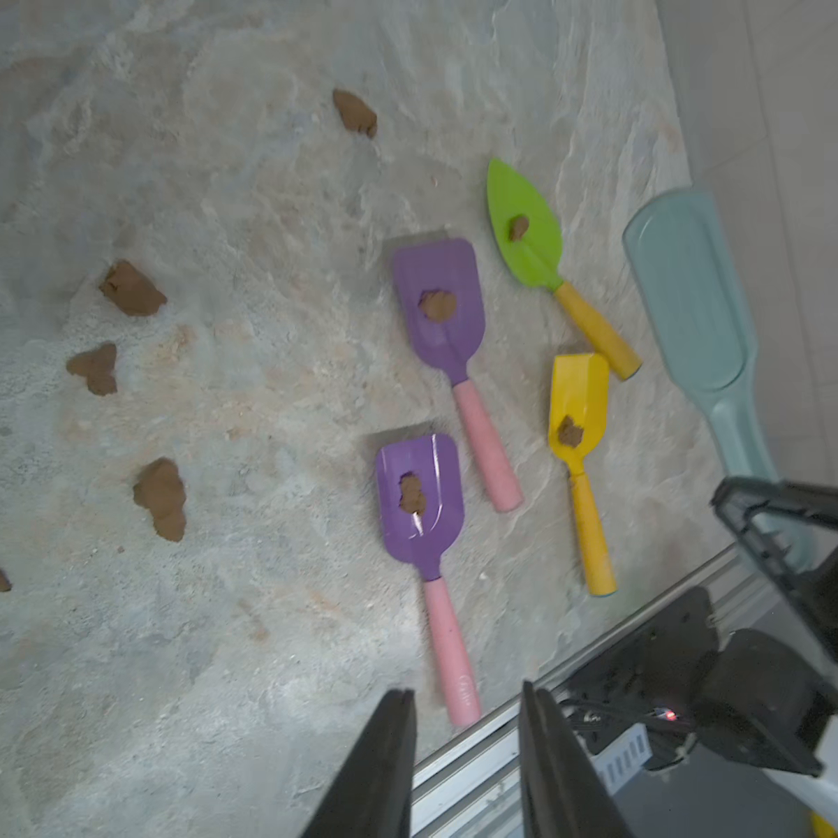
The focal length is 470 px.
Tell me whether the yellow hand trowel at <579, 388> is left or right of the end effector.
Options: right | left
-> right
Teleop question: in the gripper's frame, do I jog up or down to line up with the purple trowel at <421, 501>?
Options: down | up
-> down
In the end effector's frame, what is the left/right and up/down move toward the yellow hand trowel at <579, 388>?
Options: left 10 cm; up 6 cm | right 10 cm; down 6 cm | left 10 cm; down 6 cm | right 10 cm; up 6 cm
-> right 10 cm; down 6 cm
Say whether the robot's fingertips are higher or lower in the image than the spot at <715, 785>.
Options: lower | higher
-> higher
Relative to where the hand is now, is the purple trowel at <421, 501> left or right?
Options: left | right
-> left
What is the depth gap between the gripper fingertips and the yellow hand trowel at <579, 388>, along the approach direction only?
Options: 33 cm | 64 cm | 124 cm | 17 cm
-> 33 cm
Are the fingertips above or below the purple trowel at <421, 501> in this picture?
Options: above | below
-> below
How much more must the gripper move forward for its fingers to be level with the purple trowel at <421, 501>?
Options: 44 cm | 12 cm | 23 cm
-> 23 cm
